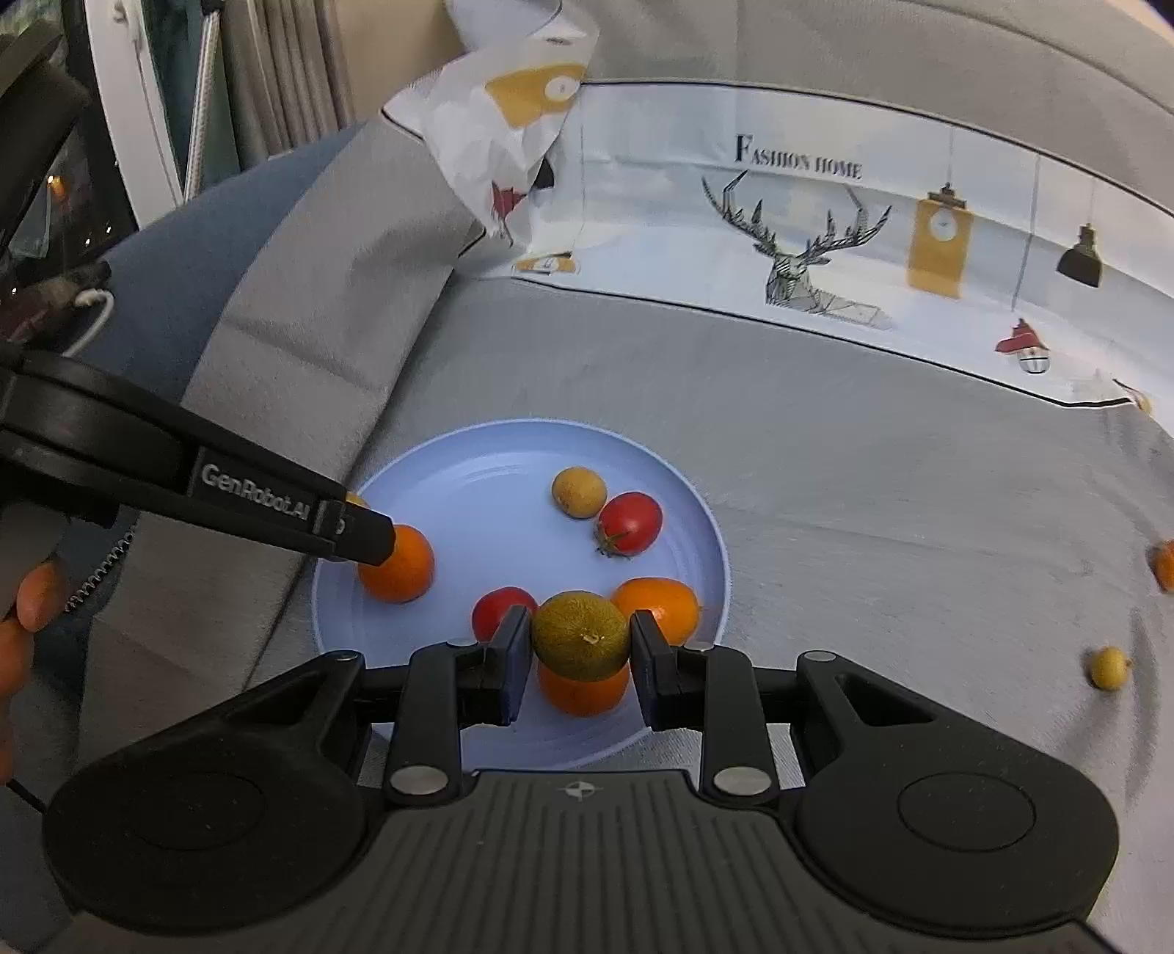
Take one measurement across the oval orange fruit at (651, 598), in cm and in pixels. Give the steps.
True size ≈ 3.5 cm
Edges: (624, 583), (697, 625)
Size in the image = √((697 − 624)² + (625 − 583)²) = 84 px
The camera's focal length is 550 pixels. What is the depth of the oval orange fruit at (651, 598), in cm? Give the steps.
Distance from the camera = focal length × true size / size in the image = 550 × 3.5 / 84 = 22.9 cm
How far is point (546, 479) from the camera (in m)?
0.298
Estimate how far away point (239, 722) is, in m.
0.065
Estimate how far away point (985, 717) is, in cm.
19.3
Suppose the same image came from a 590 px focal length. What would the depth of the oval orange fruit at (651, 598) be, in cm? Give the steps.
Distance from the camera = focal length × true size / size in the image = 590 × 3.5 / 84 = 24.6 cm
